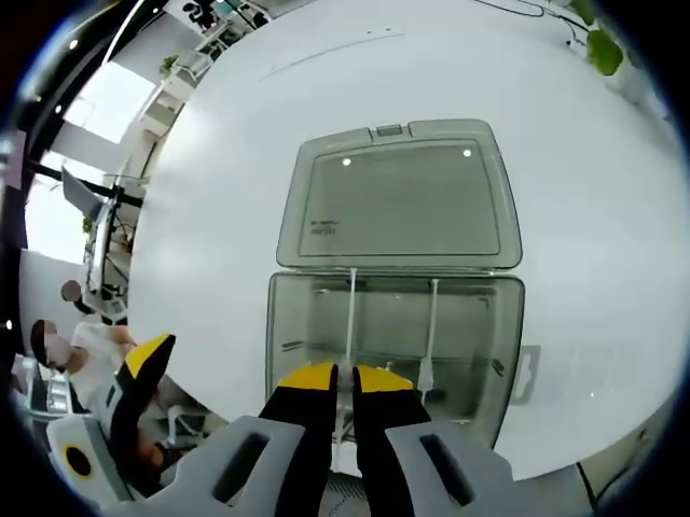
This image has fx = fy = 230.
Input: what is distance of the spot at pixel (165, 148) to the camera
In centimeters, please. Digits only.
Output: 47.9
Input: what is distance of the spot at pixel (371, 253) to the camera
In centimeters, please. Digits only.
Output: 14.5
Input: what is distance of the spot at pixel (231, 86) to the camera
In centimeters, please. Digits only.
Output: 36.9
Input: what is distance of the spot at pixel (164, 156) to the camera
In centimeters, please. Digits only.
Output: 45.9
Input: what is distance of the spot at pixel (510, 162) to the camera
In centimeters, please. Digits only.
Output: 14.3
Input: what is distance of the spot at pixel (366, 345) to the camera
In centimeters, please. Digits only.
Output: 16.7
